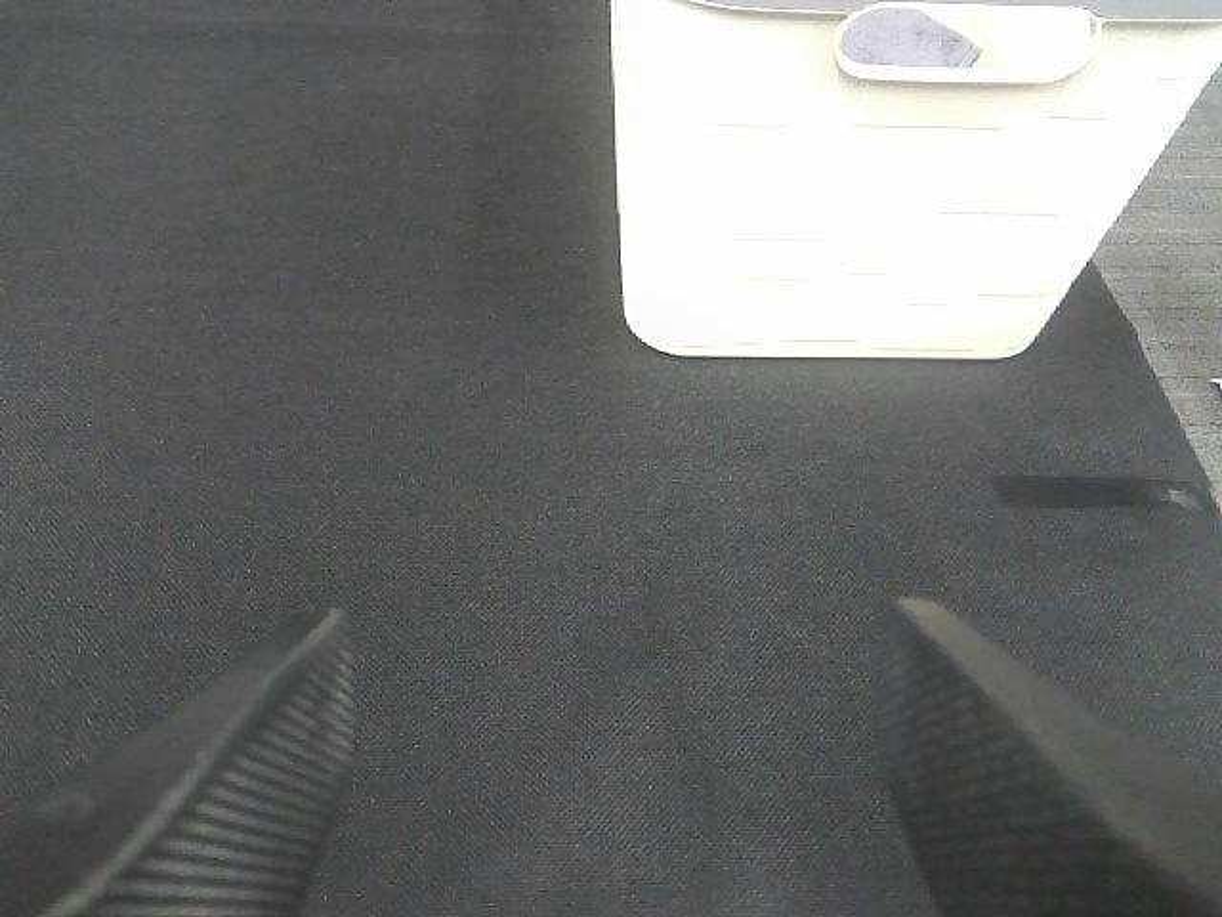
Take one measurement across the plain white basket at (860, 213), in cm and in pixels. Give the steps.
Actual span: about 21.2 cm
Edges: (617, 180), (1140, 180)
Span in pixels = 1140 - 617 = 523 px
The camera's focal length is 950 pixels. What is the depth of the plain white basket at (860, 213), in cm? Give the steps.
Depth = focal length * actual span / span in pixels = 950 * 21.2 / 523 = 38.5 cm
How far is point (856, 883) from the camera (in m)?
0.33
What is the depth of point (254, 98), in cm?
60.7
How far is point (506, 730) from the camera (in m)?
0.36
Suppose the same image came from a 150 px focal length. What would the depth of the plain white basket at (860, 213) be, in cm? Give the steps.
Depth = focal length * actual span / span in pixels = 150 * 21.2 / 523 = 6.1 cm
